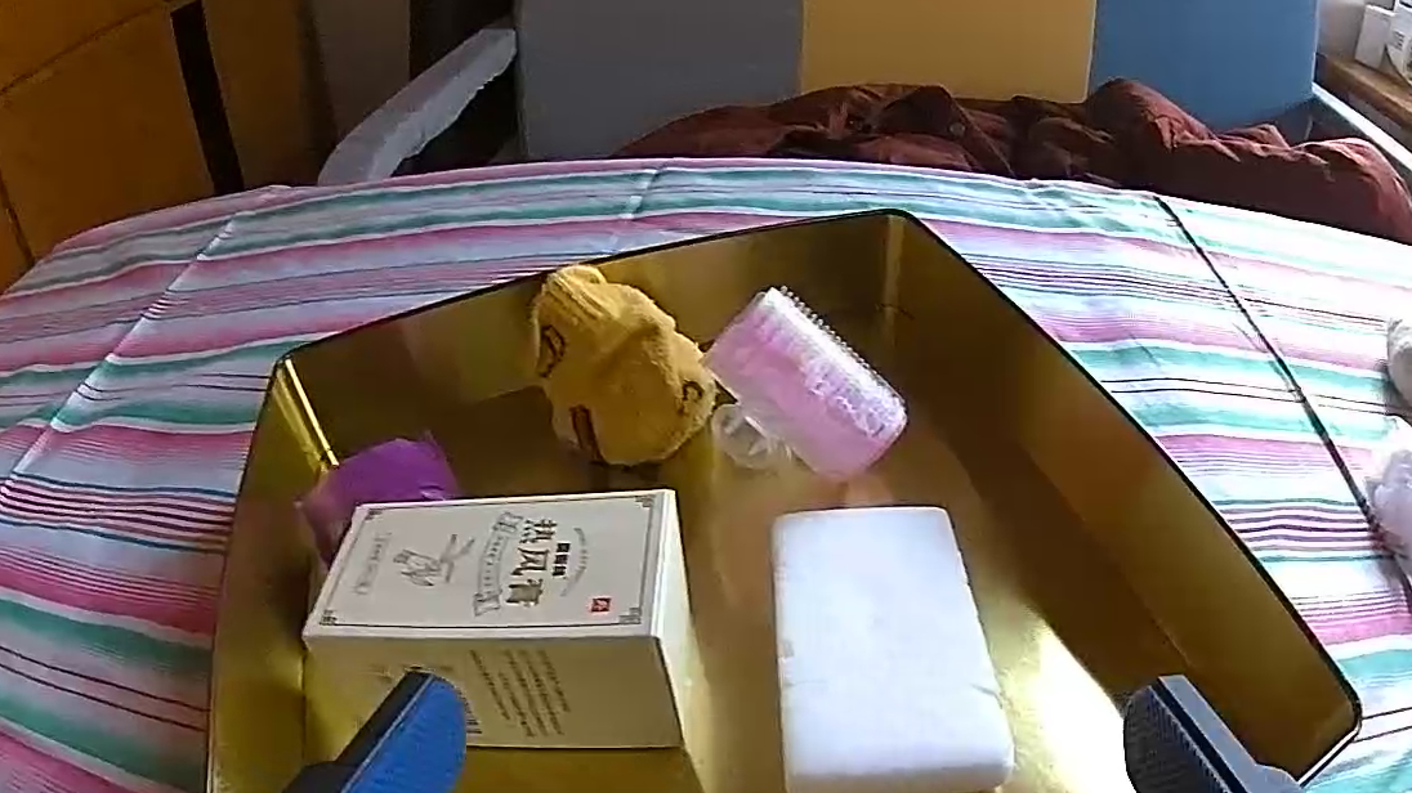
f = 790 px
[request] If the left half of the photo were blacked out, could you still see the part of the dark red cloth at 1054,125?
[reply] yes
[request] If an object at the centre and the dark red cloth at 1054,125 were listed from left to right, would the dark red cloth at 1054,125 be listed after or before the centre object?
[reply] after
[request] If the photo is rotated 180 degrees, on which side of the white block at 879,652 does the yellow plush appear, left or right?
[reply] right
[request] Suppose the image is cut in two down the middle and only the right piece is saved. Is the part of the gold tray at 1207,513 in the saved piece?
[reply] yes
